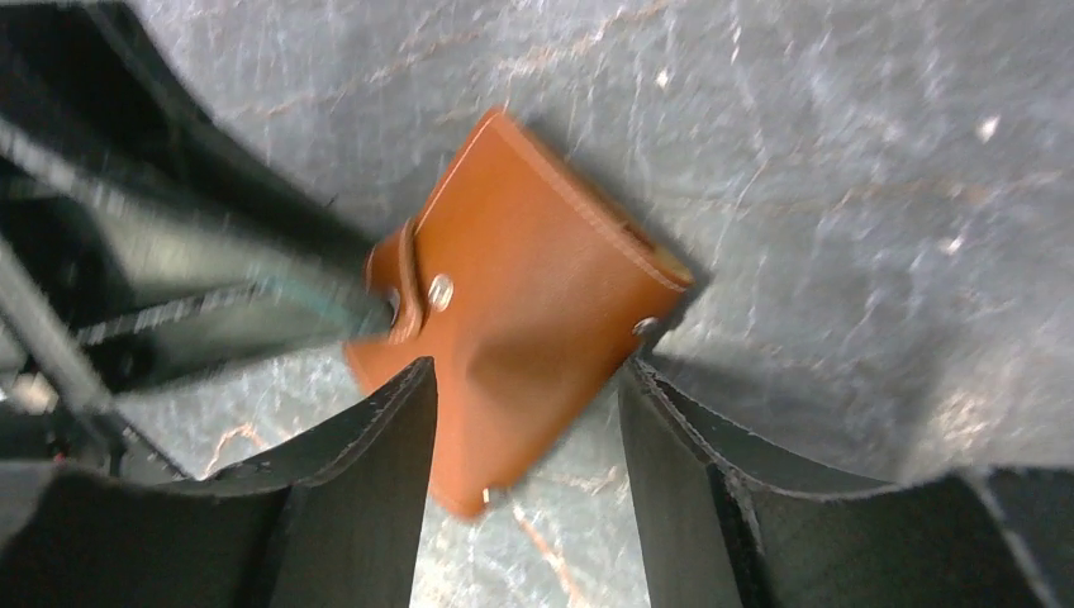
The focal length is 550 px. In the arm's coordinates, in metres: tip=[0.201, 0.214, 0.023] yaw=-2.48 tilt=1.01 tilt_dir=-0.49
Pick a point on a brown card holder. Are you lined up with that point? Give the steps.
Brown card holder: at (531, 281)
Spot straight below the gripper: (535, 366)
Error right in the picture ≈ 0.000 m
Error up in the picture ≈ 0.023 m
Picture right, in the arm's axes = (cos(yaw), sin(yaw)) = (cos(-2.48), sin(-2.48)) = (-0.789, -0.614)
Picture up, in the arm's axes = (-sin(yaw), cos(yaw)) = (0.614, -0.789)
Move = error right × picture right + error up × picture up = 0.000 × (-0.789, -0.614) + 0.023 × (0.614, -0.789) = (0.014, -0.018) m
Target = tip + move = (0.201, 0.214) + (0.014, -0.018) = (0.215, 0.196) m
Length of the move = √(0.014² + (-0.018)²) = 0.023 m
Lined up (within 0.02 m)? 0.023 ≥ 0.02, so no
